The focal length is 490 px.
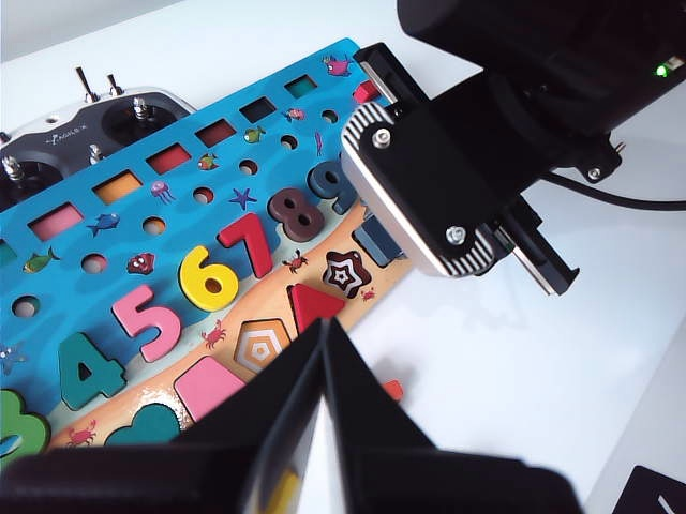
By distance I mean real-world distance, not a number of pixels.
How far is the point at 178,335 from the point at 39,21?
0.389m

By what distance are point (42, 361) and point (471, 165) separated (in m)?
0.249

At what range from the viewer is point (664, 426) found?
33.2 cm

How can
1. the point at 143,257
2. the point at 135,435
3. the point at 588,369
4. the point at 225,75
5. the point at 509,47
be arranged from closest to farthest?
the point at 509,47 < the point at 135,435 < the point at 143,257 < the point at 588,369 < the point at 225,75

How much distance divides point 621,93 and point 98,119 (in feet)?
1.081

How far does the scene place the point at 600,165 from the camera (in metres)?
0.203

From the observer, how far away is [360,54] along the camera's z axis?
254 millimetres

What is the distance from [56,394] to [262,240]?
0.145 metres

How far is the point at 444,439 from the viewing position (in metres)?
0.295

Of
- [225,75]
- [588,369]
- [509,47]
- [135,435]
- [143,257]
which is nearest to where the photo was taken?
[509,47]

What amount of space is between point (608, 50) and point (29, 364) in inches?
12.23

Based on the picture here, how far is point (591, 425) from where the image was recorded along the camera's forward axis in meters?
0.309

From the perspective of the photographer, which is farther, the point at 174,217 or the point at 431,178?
the point at 174,217

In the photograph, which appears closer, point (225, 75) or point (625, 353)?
point (625, 353)

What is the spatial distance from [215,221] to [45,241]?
98 millimetres

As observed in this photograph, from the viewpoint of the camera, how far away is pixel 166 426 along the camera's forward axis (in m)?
0.273

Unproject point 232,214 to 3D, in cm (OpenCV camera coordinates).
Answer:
(-8.1, -2.9, 32.9)

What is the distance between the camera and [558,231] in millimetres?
408

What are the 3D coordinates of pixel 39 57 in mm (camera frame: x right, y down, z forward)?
(-309, -199, 481)

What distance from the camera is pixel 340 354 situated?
97 mm

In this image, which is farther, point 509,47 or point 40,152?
point 40,152

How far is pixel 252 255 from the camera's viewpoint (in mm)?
320

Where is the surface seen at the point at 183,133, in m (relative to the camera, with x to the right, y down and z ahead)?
(-0.118, -0.088, 0.342)
